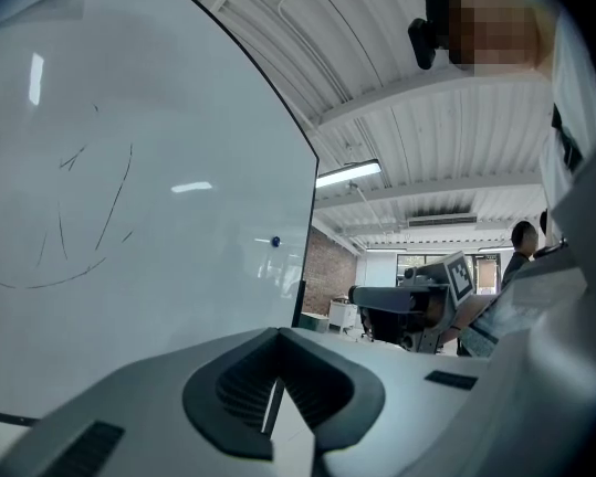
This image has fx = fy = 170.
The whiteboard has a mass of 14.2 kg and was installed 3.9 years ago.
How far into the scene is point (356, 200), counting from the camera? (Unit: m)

3.45 meters

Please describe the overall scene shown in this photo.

The photo shows an indoor workspace with a white ribbed ceiling, a lit ceiling light and a brick wall in the background. A large whiteboard with a few dark marker strokes fills the left side, and the jaws of a gripper are visible at the bottom. Further robotic equipment and people appear on the right.

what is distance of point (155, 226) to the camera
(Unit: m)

0.22 meters

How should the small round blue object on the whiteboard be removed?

Grip its sides and pull gently.

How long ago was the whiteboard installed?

The whiteboard was installed 3.9 years ago.

